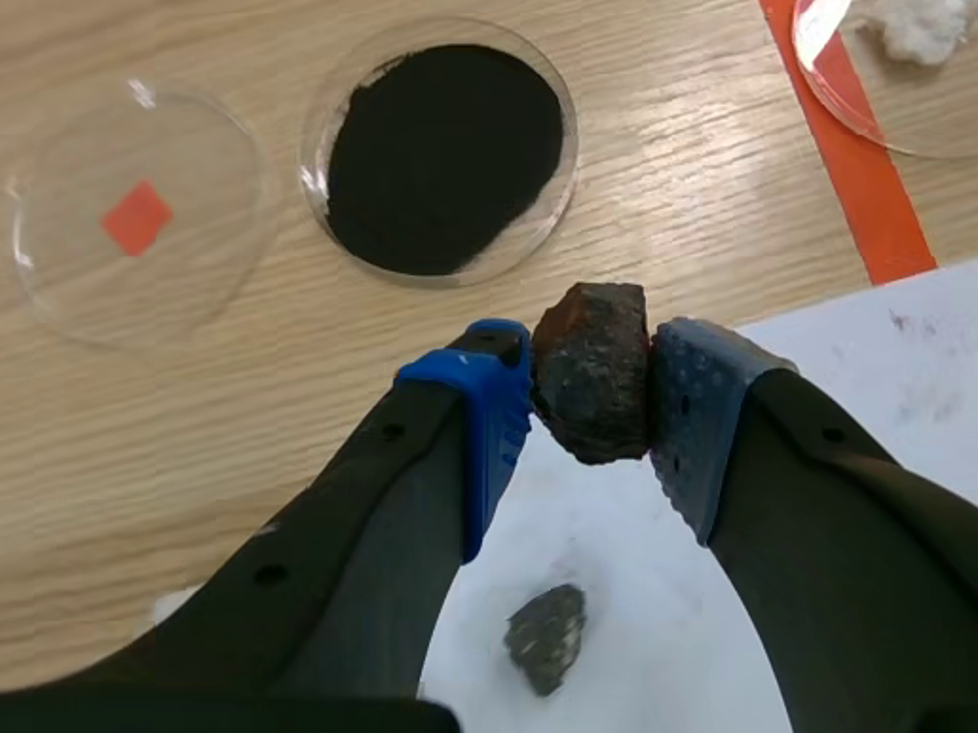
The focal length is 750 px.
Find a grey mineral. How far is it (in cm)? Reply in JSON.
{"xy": [547, 633], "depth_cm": 19.2}
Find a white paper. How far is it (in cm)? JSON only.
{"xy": [948, 395], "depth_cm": 21.3}
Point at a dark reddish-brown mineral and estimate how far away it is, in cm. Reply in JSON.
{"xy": [593, 373], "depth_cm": 13.3}
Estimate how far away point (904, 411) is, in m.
0.213
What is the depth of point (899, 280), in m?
0.222
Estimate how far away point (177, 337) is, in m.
0.239
